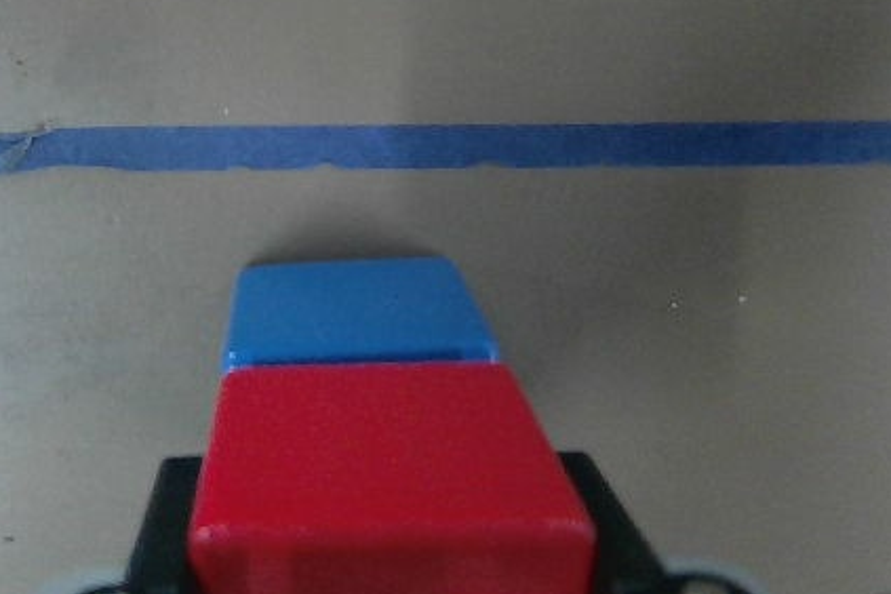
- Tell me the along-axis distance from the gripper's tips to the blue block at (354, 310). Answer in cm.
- ~3.4 cm.
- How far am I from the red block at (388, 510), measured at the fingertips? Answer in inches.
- ~1.6 in.
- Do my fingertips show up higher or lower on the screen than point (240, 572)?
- Higher.
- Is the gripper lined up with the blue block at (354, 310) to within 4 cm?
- Yep.
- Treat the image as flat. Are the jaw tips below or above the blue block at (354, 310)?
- Below.
